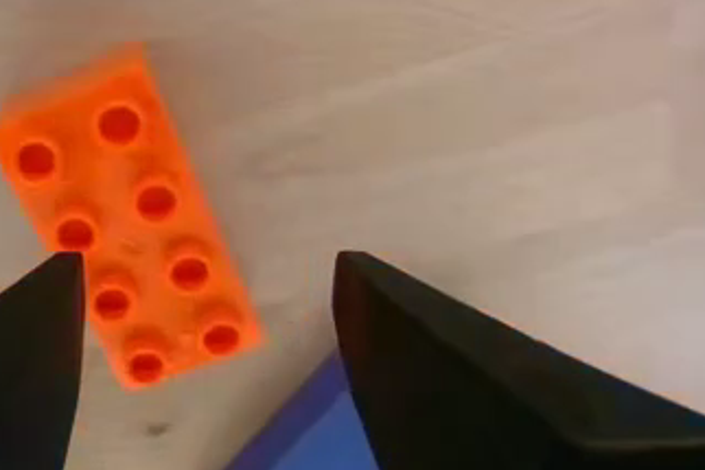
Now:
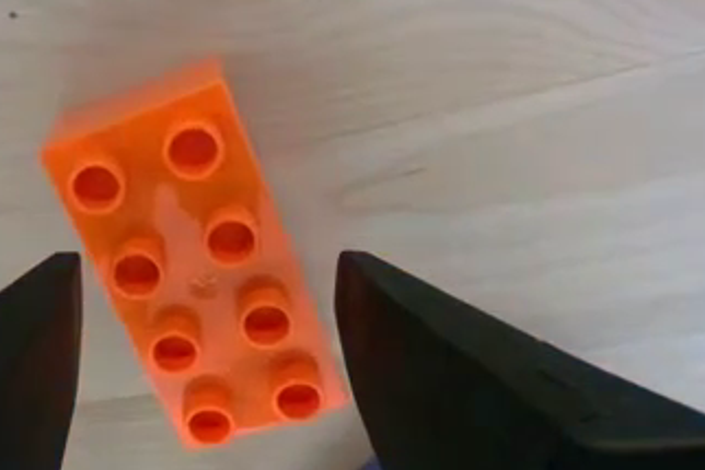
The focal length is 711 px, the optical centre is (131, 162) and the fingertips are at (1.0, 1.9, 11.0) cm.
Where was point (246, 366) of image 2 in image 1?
[175, 312]
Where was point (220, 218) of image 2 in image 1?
[146, 184]
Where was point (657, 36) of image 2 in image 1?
[511, 13]
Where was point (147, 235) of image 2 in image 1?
[83, 202]
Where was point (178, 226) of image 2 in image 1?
[109, 193]
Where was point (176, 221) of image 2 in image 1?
[107, 189]
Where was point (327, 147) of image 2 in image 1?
[237, 120]
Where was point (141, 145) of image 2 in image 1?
[73, 123]
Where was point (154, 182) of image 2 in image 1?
[86, 156]
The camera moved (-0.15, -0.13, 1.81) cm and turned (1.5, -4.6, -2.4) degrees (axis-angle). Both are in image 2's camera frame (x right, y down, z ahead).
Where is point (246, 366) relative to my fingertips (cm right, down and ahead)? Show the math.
Match in image 1: (175, 312)
Lens distortion: small
Without the rotation = (175, 312) rotated by (-1.5, 4.6, 2.4) degrees = (226, 336)
Parallax in y = 336 − 366 = -30 px
Pixels from centre = 336 − 162 = 174 px
Depth = (focal length × move down − pixels from centre × move ahead) / parallax = (711 × (-0.13) − 174 × 1.81) / (-30) = (-92.43 − 314.94) / (-30) = -407.37 / (-30) = 13.6 cm
Right of the camera = (x − centre x) × depth / focal length = (246 − 131) × 13.6 / 711 = 2.2 cm
Down from the camera = (y − centre y) × depth / focal length = (366 − 162) × 13.6 / 711 = 3.9 cm
Offset = (right, down, depth) − fingertips = (2.2, 3.9, 13.6) − (1.0, 1.9, 11.0) = (1.2, 2.0, 2.6) cm
Is that point where the fingertips would close? no
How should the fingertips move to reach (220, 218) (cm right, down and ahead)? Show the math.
Match in image 1: (146, 184)
Lens distortion: small
Without the rotation = (146, 184) rotated by (-1.5, 4.6, 2.4) degrees = (202, 205)
Parallax in x = 202 − 220 = -18 px
Pixels from centre = 202 − 131 = 71 px
Depth = (focal length × move right − pixels from centre × move ahead) / parallax = (711 × (-0.15) − 71 × 1.81) / (-18) = (-106.65 − 128.51) / (-18) = -235.16 / (-18) = 13.1 cm
Right of the camera = (x − centre x) × depth / focal length = (220 − 131) × 13.1 / 711 = 1.6 cm
Down from the camera = (y − centre y) × depth / focal length = (218 − 162) × 13.1 / 711 = 1.0 cm
Offset = (right, down, depth) − fingertips = (1.6, 1.0, 13.1) − (1.0, 1.9, 11.0) = (0.6, -0.9, 2.1) cm
Is that point where the fingertips would close? no
